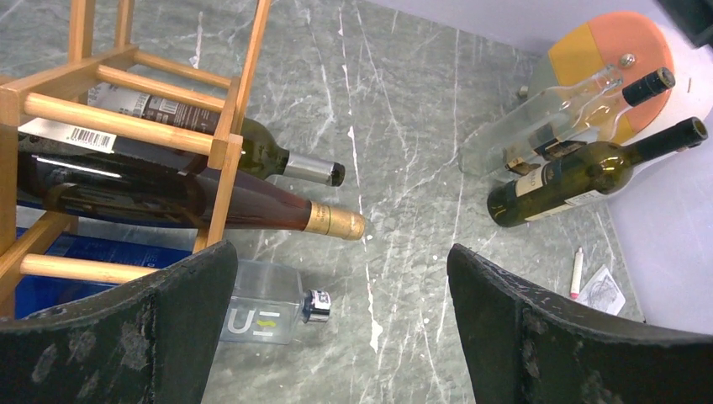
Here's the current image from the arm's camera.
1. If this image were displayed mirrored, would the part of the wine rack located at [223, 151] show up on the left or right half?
right
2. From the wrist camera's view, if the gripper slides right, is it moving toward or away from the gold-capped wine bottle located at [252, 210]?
away from
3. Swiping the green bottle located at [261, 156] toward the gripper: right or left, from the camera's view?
right
